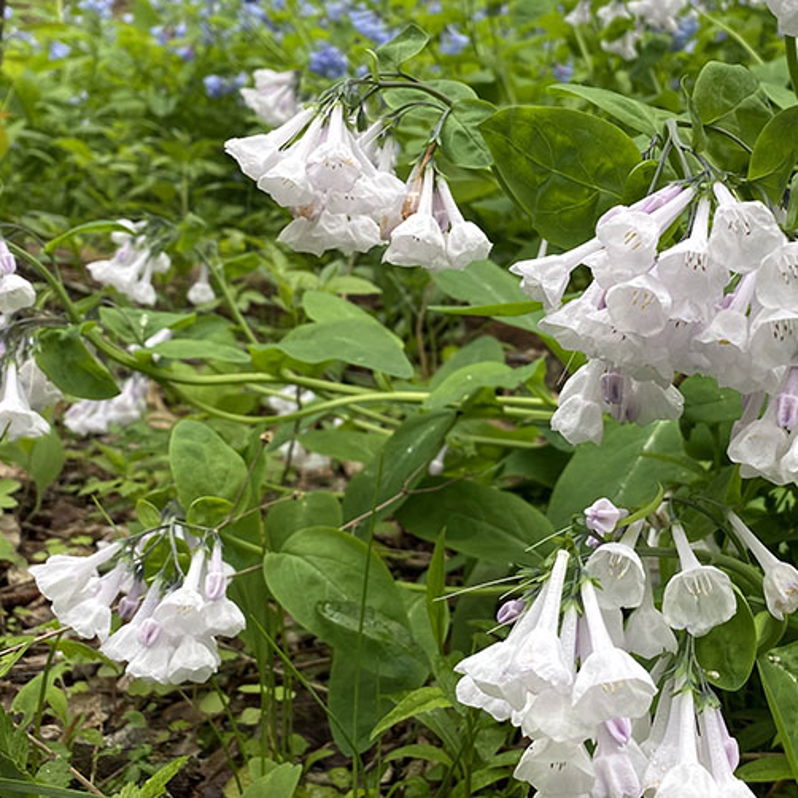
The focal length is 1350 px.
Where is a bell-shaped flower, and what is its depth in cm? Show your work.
Position in the image: (608, 671)
Edge pixels: (584, 584), (620, 716)
Size in pixels = sqrt((620 - 584)^2 + (716 - 584)^2) = 137 px
True size ≈ 2.1 cm
Distance from the camera = focal length * true size / size in pixels = 1350 * 2.1 / 137 = 20.7 cm
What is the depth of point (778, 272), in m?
0.210
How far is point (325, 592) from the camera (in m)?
0.293
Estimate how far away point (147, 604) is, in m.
0.283
